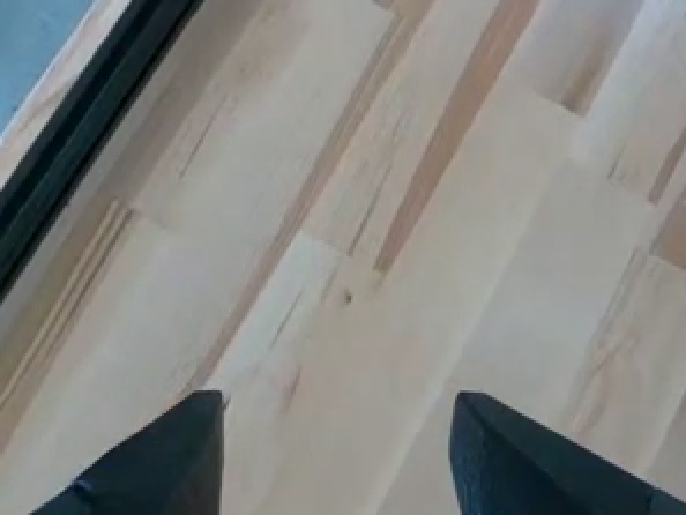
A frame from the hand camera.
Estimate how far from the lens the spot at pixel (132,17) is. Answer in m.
About 0.345 m
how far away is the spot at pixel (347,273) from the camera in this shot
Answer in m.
About 0.330 m
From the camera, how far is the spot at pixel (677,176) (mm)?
About 353 mm
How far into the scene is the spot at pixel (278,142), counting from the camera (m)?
About 0.344 m
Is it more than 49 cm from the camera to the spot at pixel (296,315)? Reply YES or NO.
NO
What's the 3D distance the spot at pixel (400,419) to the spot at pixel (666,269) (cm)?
About 13.6 cm
